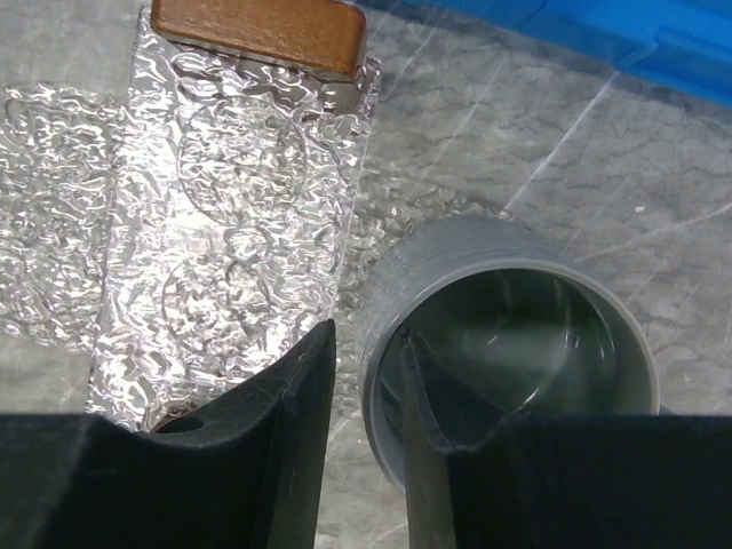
When you look at this picture and think about how far things are from the camera, which would you say is nearer, point (170, 344) or point (311, 467)? Point (311, 467)
Is point (325, 98) more in the foreground than point (390, 196)? Yes
Which object has the greater depth, point (212, 291) or point (475, 61)? Point (475, 61)
How far is point (17, 198) from where the picture was taken? 22.6 cm
I want to know how far point (17, 198) is from point (170, 344). 12.3 cm
